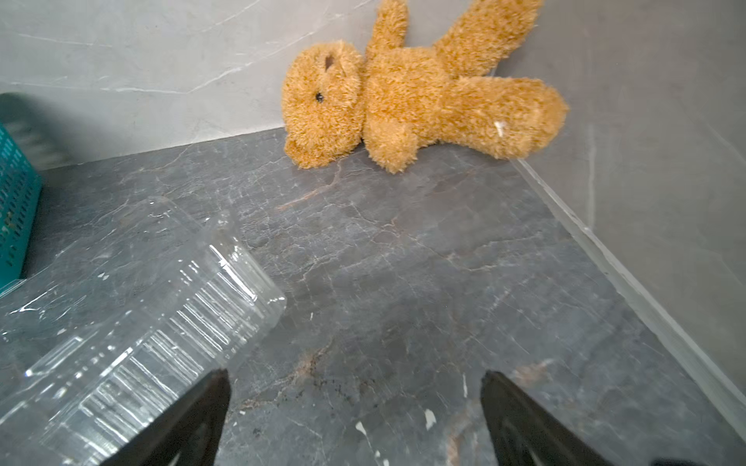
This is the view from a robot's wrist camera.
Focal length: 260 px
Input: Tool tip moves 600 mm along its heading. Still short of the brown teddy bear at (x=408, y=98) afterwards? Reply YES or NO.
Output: NO
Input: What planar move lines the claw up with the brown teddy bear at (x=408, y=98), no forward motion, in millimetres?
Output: right 53; up 84
